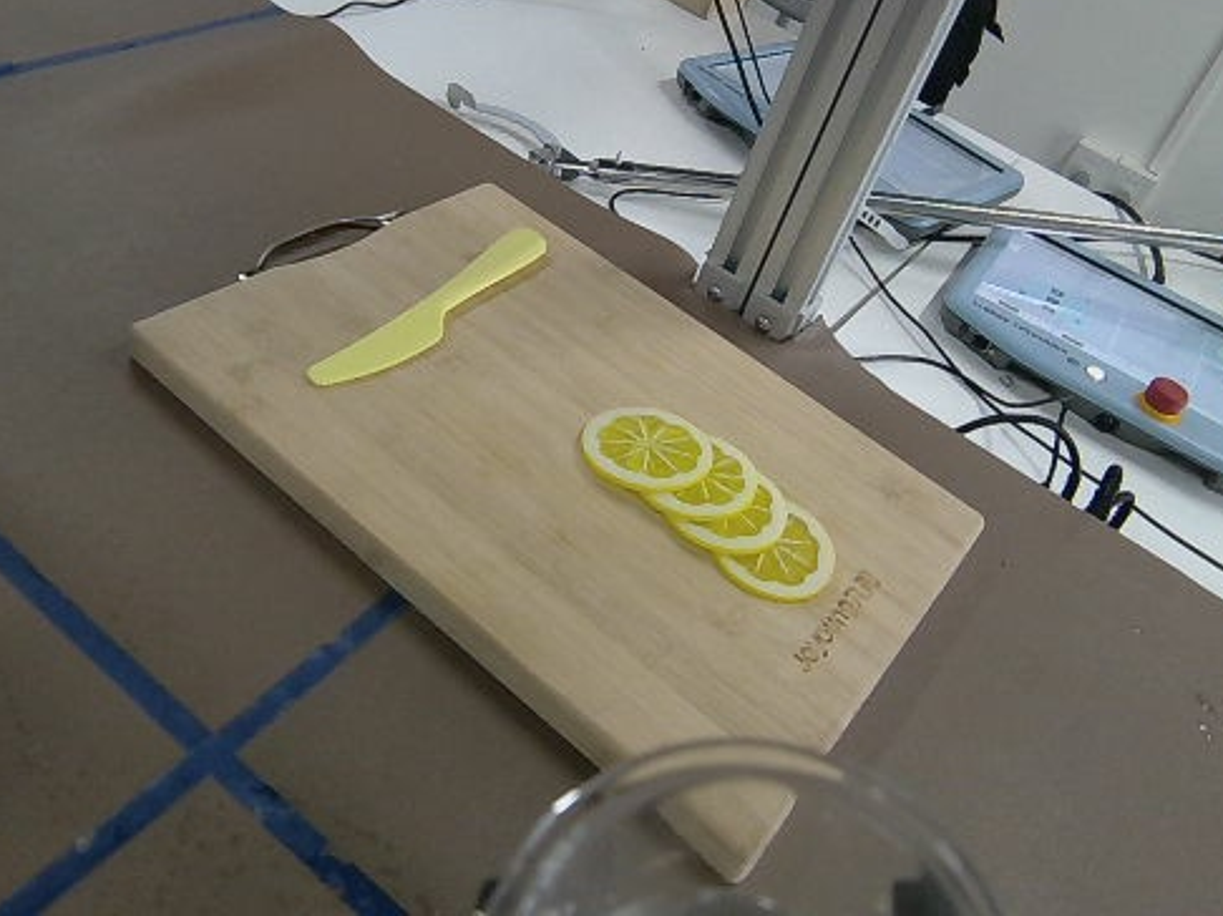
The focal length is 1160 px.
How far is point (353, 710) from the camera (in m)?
0.407
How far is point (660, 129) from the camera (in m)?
1.062
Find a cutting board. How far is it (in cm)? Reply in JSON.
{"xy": [441, 464], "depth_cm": 48.8}
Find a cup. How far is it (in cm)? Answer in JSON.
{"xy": [854, 851], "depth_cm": 40.9}
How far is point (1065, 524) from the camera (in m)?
0.604
